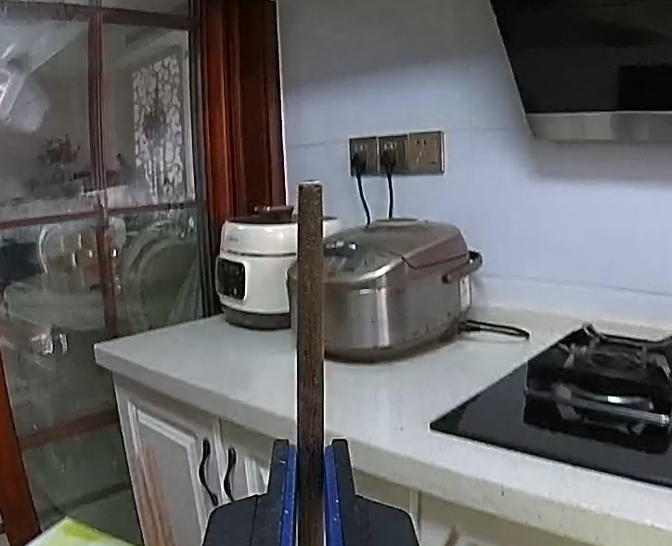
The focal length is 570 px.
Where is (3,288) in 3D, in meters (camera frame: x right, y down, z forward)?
(-0.724, 0.022, 1.102)

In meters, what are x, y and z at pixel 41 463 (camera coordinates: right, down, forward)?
(-0.700, 0.445, 1.179)

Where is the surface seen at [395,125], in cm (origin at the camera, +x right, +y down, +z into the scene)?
(13.8, -33.6, 127.8)

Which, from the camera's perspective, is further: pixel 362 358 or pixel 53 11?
pixel 53 11

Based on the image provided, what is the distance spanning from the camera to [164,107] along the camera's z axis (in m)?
1.416

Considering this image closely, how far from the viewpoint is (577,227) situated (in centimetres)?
102.6

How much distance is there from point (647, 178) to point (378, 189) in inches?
24.47

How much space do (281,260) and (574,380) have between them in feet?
2.101

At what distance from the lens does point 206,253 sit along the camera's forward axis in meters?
1.542

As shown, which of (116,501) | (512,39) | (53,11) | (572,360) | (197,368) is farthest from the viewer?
(116,501)

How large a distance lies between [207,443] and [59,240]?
0.631m

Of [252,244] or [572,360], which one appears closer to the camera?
[572,360]

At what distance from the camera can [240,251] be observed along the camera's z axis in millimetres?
1177

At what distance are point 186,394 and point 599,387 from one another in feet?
2.063

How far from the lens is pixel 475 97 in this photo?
1.133 metres

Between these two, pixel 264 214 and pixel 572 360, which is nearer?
pixel 572 360

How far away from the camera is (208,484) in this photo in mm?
935

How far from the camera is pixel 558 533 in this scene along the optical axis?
19.04 inches

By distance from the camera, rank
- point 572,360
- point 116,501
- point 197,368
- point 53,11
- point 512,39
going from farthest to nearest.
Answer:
point 116,501
point 53,11
point 197,368
point 512,39
point 572,360

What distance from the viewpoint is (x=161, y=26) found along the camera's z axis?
4.499 ft

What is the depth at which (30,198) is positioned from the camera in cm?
114.7

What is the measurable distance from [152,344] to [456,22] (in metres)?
0.936

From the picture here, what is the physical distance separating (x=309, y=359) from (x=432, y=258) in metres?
0.861
